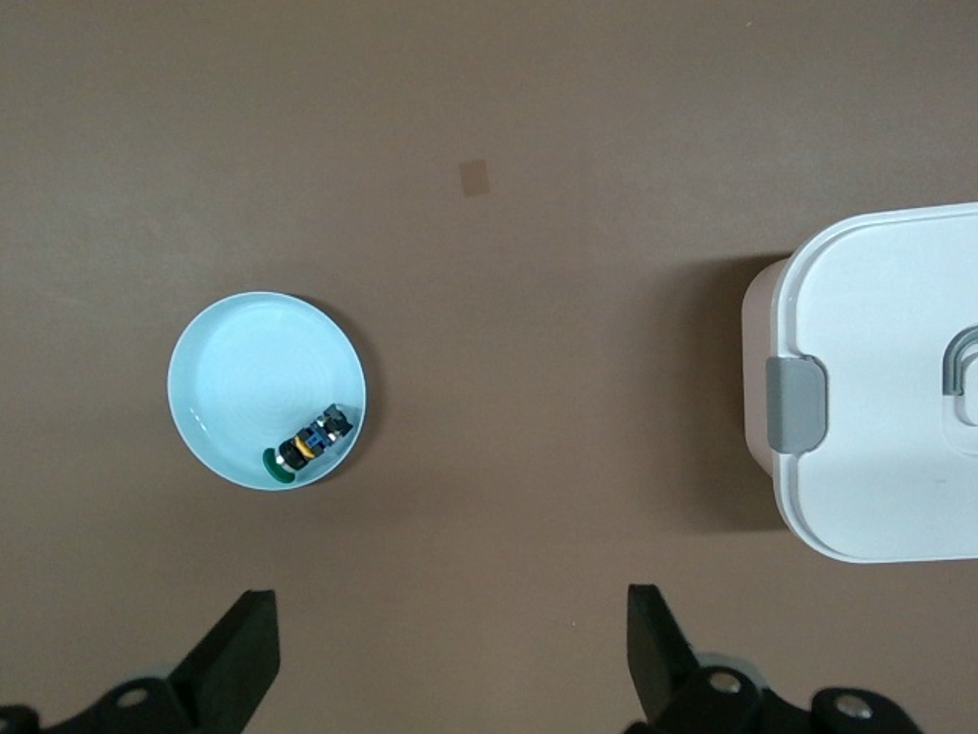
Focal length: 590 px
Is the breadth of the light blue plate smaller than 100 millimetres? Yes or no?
No.
